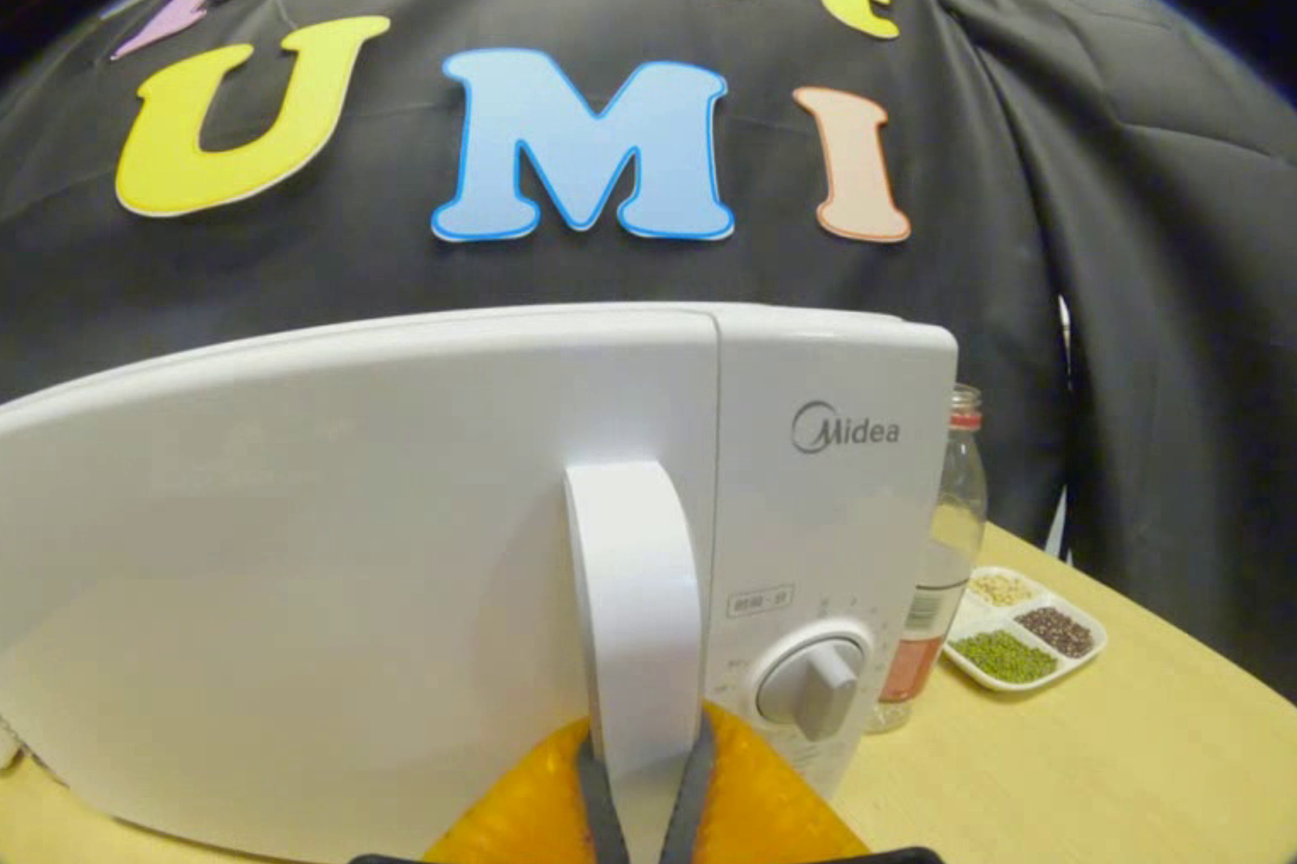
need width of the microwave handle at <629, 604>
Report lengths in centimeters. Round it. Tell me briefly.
The span of the microwave handle at <629, 604> from edge to edge is 2 centimeters.
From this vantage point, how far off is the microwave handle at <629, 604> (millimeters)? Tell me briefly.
From where the picture was taken, the microwave handle at <629, 604> is about 99 millimeters away.
